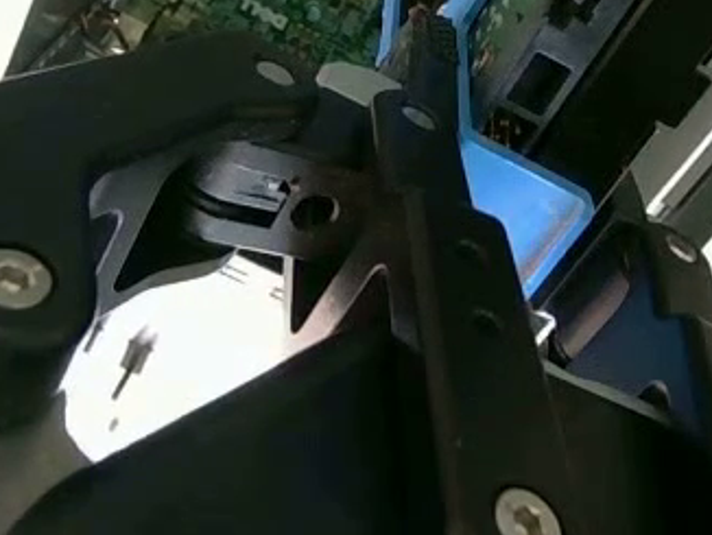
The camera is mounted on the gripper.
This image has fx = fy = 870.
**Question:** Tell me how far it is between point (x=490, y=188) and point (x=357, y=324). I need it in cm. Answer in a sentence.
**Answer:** The distance of point (x=490, y=188) from point (x=357, y=324) is about 4.2 cm.

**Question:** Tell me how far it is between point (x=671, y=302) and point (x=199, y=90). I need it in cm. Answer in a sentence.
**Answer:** The distance of point (x=671, y=302) from point (x=199, y=90) is about 6.6 cm.

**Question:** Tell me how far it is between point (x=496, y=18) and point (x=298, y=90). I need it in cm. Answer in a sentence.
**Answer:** The distance of point (x=496, y=18) from point (x=298, y=90) is about 5.2 cm.

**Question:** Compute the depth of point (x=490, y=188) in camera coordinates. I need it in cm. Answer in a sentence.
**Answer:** The camera sees point (x=490, y=188) at a depth of 13.1 cm.

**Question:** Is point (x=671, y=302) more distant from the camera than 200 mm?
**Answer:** no

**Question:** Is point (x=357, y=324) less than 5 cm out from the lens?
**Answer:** no

